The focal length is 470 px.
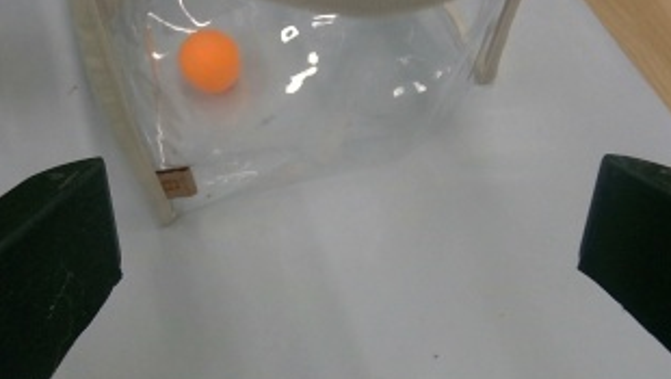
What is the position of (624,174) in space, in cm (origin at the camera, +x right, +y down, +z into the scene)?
(4.8, -0.3, 8.0)

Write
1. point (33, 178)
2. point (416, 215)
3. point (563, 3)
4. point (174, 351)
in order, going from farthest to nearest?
point (563, 3) > point (416, 215) > point (174, 351) > point (33, 178)

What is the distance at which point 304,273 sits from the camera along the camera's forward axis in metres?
0.280

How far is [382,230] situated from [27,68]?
27.5cm

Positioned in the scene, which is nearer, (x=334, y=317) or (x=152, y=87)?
(x=334, y=317)

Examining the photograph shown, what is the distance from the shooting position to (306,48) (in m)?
0.332

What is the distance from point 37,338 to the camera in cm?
6.5

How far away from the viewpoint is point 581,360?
0.878ft

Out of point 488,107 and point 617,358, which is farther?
point 488,107

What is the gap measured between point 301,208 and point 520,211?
0.135m

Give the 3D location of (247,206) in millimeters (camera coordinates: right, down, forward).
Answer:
(-55, 11, 293)

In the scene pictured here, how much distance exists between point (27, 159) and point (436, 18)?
29.8 centimetres

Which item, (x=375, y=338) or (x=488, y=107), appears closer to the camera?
(x=375, y=338)

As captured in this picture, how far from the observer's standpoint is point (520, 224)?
0.293 meters

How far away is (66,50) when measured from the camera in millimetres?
328

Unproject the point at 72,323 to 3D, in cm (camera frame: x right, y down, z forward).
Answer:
(-4.2, 2.1, 7.3)

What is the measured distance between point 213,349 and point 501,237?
0.182 metres

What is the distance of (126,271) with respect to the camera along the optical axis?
279 millimetres

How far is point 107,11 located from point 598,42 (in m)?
0.323

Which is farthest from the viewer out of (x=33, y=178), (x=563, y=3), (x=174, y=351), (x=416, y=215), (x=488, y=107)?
(x=563, y=3)

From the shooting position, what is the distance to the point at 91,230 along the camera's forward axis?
0.078 meters

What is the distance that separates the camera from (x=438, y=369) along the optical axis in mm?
265

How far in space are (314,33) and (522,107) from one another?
15.2 cm
